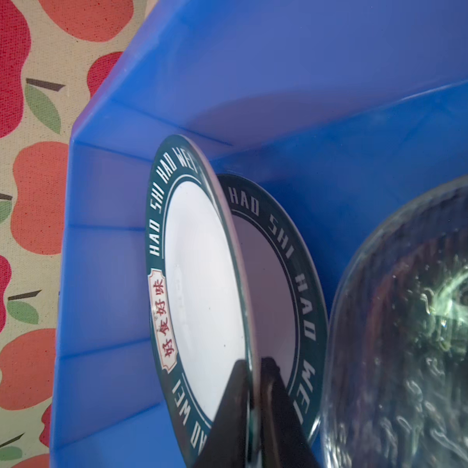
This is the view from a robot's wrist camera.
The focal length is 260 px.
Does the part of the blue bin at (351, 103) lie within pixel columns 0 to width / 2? No
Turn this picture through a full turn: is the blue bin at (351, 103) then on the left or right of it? Right
